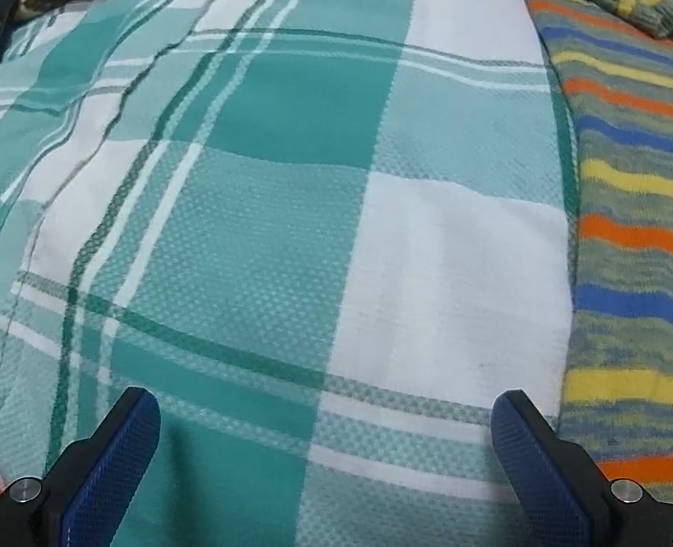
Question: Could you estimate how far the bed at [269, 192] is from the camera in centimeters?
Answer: Approximately 16.3 cm

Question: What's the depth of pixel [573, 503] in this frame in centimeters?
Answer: Approximately 6.9 cm

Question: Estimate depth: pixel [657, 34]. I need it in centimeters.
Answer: Approximately 20.3 cm

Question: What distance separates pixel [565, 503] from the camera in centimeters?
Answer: Approximately 7.1 cm

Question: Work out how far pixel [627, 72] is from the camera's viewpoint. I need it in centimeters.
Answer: Approximately 18.7 cm

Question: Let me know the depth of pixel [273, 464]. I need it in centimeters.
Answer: Approximately 12.2 cm

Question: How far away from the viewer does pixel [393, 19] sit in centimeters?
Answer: Approximately 22.2 cm

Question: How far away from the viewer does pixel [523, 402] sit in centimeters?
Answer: Approximately 10.4 cm

